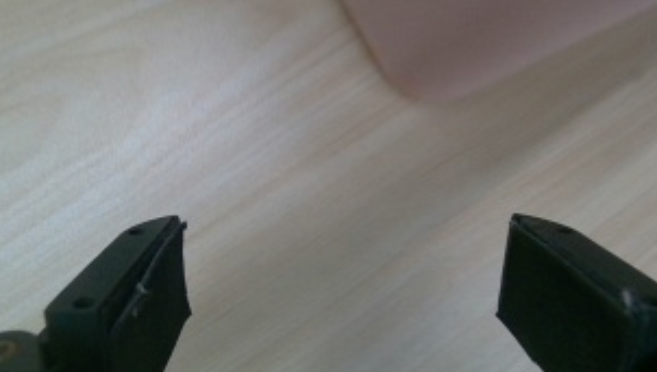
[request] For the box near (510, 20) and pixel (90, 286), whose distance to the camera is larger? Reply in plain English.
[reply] Depth comparison of the box near (510, 20) and pixel (90, 286): the farther is the box near (510, 20).
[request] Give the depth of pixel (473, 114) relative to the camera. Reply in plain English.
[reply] From the lens, pixel (473, 114) is about 0.187 m away.
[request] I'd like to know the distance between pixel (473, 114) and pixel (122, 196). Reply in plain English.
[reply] distance from pixel (473, 114) to pixel (122, 196) is roughly 0.132 m
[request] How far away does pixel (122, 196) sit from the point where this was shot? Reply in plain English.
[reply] The distance between the lens and pixel (122, 196) is 0.152 m.
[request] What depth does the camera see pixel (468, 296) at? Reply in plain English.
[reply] Pixel (468, 296) is at a depth of 0.182 m.
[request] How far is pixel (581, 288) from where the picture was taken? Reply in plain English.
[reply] Pixel (581, 288) has a depth from the camera of 0.079 m.
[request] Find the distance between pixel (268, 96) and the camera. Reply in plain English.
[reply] In camera coordinates, pixel (268, 96) has a depth of 0.167 m.
